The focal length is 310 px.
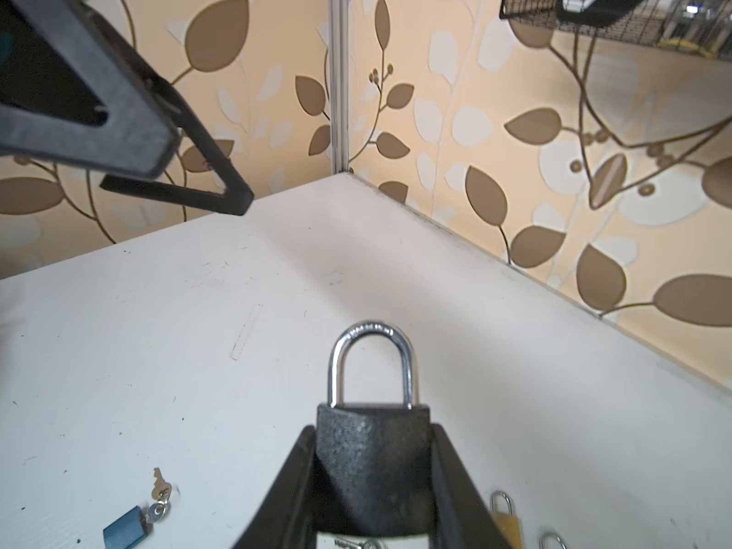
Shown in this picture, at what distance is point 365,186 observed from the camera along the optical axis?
0.759 metres

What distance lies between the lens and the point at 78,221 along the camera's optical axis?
0.562 metres

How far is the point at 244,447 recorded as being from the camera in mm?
317

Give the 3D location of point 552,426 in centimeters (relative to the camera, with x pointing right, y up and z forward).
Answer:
(20.8, -15.8, 34.1)

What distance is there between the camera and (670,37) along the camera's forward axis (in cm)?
22.8

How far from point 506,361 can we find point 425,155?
42.0 cm

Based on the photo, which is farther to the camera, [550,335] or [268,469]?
[550,335]

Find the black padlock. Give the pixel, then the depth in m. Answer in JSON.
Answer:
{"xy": [372, 452], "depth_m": 0.077}

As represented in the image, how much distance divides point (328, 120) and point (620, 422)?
0.794 metres

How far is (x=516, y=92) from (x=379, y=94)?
31.4cm

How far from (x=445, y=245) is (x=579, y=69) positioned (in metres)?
0.310

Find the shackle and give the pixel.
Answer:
(370, 366)

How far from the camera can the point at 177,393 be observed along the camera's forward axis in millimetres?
357

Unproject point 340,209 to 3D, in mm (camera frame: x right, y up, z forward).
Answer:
(-55, 135, 675)

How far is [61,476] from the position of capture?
296 millimetres

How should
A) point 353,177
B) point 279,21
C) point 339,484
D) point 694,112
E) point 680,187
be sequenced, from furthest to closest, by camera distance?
point 353,177
point 279,21
point 680,187
point 694,112
point 339,484

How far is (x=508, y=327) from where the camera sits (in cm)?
44.4

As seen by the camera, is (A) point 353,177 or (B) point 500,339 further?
(A) point 353,177

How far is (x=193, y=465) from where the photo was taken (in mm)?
304
